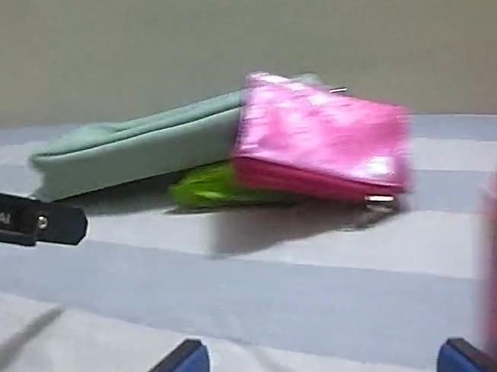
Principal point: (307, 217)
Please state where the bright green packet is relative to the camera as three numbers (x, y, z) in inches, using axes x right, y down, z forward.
(-2.8, -0.7, 13.7)

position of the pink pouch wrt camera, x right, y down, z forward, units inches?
(-0.4, -1.6, 12.2)

